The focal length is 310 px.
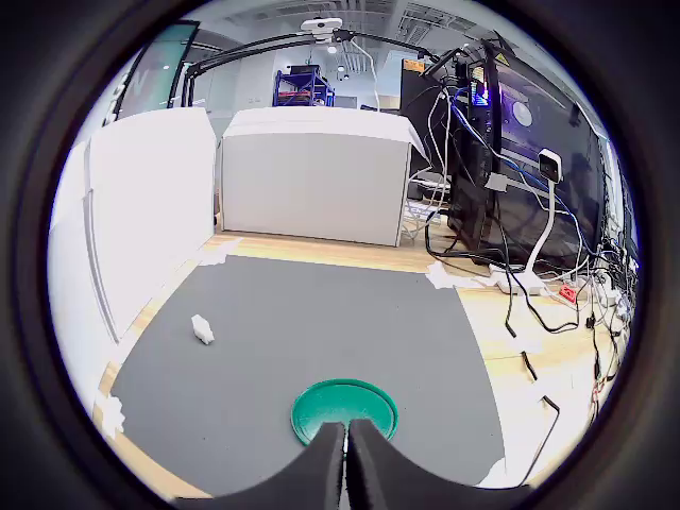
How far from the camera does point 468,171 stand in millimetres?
511

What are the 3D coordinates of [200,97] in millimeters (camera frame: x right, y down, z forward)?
(-1806, -2107, 2650)

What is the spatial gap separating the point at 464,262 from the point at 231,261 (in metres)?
0.39

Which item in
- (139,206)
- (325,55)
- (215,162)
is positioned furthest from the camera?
(325,55)

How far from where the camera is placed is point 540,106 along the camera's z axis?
32.5 cm

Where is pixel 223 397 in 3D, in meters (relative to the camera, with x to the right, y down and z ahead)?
(-0.105, 0.118, 0.216)

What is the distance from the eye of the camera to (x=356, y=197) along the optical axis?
1.625ft

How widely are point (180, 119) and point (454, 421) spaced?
1.675 feet

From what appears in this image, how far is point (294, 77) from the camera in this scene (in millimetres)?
3254

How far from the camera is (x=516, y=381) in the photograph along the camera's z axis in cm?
23.6

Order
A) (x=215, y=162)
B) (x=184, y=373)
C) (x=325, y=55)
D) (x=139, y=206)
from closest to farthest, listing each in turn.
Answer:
(x=184, y=373)
(x=139, y=206)
(x=215, y=162)
(x=325, y=55)

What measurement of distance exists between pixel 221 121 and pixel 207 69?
142.81 inches

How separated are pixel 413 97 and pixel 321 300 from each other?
48.3 centimetres

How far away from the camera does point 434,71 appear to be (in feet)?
1.38

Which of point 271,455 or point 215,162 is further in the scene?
point 215,162

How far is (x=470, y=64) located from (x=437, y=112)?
176mm

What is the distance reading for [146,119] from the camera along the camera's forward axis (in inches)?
9.04

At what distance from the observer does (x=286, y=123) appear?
45.8 cm

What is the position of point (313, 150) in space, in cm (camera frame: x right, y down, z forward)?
(-4.8, -18.5, 46.2)

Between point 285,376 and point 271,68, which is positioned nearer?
point 285,376

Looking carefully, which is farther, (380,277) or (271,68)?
(271,68)

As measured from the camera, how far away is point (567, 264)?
476mm

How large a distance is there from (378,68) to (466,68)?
15.999 ft
